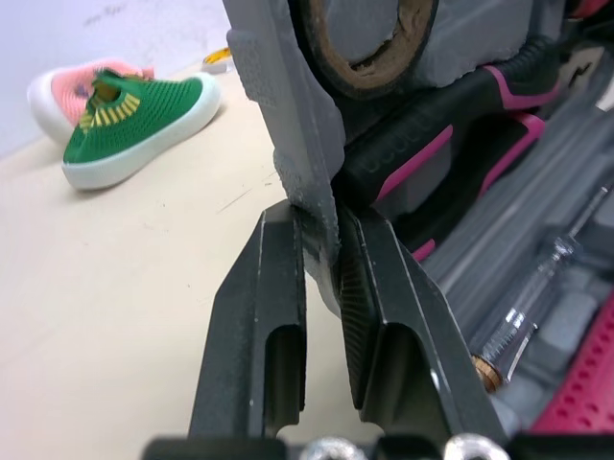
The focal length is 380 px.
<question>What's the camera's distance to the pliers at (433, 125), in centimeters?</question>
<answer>9.2 cm</answer>
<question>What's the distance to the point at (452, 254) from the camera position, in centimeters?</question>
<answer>13.6 cm</answer>
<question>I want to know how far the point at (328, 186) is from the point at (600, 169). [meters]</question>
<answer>0.146 m</answer>
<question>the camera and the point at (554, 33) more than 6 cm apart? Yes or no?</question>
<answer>yes</answer>
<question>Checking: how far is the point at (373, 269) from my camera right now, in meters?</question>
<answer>0.066 m</answer>
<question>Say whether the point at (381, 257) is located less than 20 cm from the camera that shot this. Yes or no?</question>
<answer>yes</answer>
